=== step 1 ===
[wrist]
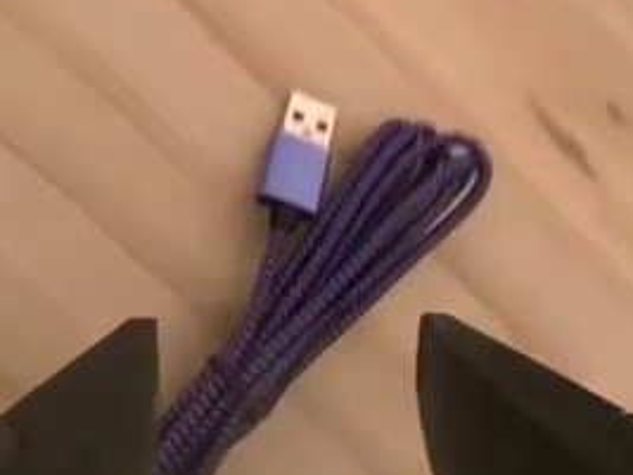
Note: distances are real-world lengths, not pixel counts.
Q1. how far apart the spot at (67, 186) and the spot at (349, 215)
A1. ~2.5 inches

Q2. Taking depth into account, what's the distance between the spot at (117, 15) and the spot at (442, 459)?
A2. ~4.8 inches

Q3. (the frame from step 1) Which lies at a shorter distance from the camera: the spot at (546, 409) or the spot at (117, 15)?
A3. The spot at (546, 409)

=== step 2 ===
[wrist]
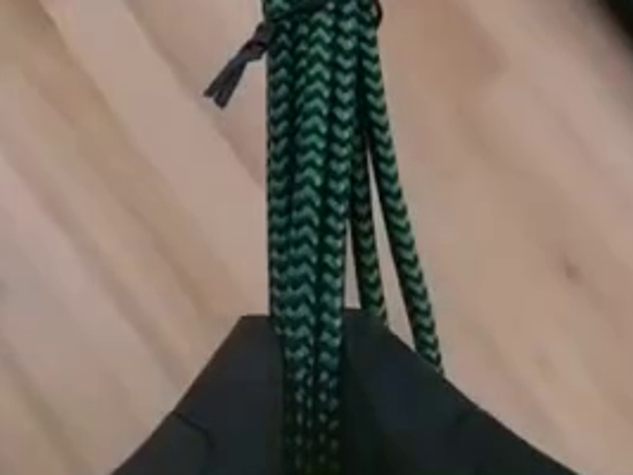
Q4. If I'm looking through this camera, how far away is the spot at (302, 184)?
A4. ~3.8 inches

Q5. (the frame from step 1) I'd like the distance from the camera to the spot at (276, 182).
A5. ~6.9 inches

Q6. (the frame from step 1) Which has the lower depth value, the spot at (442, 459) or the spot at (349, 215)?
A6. The spot at (442, 459)

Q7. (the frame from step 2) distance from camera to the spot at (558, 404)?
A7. ~10.1 inches

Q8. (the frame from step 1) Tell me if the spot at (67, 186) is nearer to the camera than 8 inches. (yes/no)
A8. Yes

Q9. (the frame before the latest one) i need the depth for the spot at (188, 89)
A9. ~6.9 inches

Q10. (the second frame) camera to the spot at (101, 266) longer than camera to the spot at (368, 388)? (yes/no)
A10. Yes

